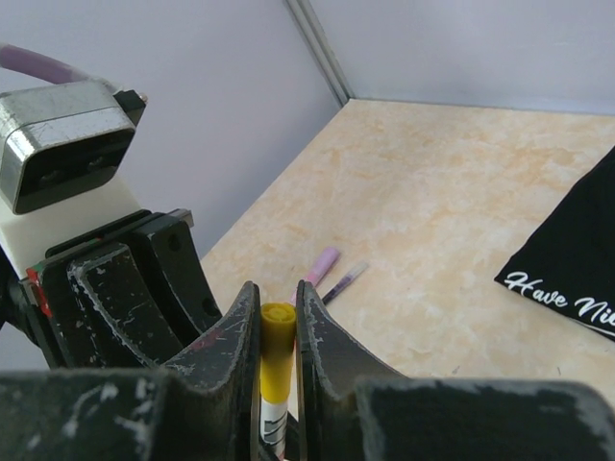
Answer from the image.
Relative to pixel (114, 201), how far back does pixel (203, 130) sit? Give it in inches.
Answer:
23.1 inches.
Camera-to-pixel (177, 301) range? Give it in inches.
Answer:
6.8 inches.
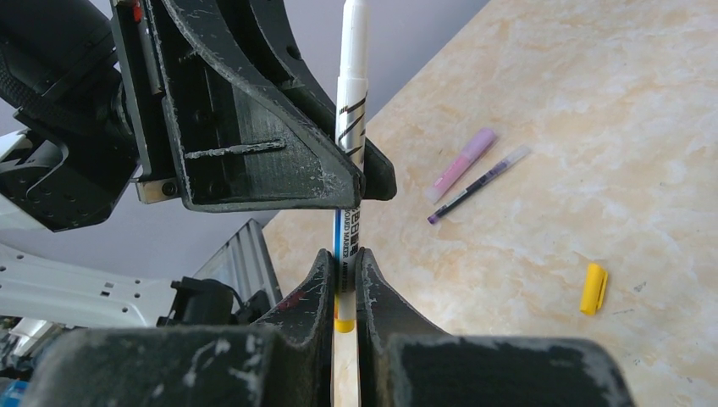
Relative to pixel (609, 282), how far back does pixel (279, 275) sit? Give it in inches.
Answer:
11.4 inches.
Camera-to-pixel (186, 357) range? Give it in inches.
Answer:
1.3 inches.
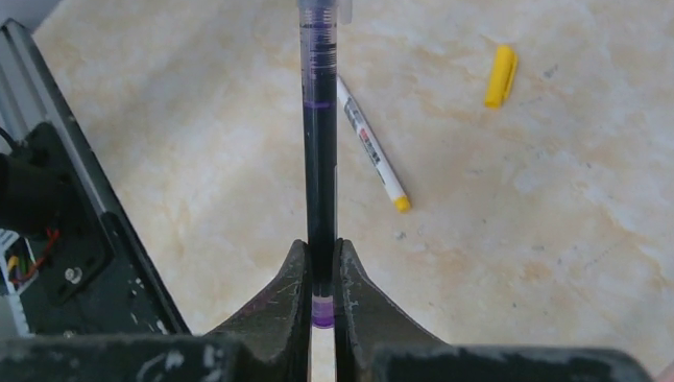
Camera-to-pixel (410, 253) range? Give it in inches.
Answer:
11.5 inches.
